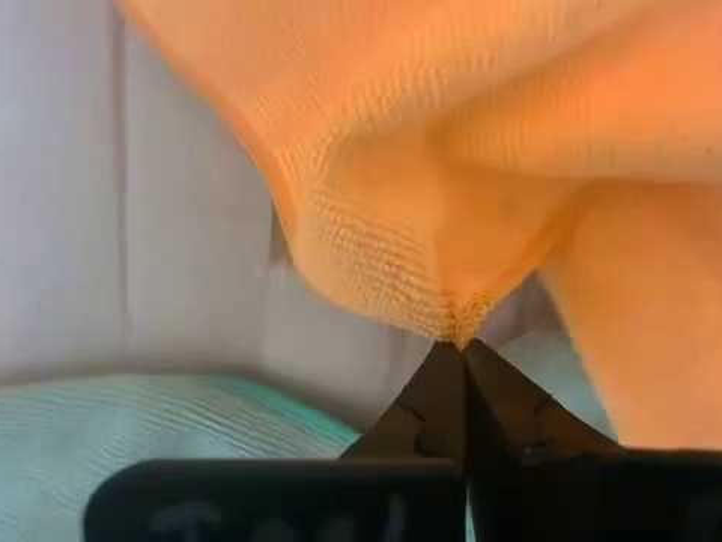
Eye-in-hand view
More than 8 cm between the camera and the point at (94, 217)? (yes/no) Yes
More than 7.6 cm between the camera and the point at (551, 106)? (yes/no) Yes
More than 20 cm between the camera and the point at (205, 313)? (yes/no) No
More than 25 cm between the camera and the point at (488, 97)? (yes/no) No
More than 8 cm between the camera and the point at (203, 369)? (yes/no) Yes
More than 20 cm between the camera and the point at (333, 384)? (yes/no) No
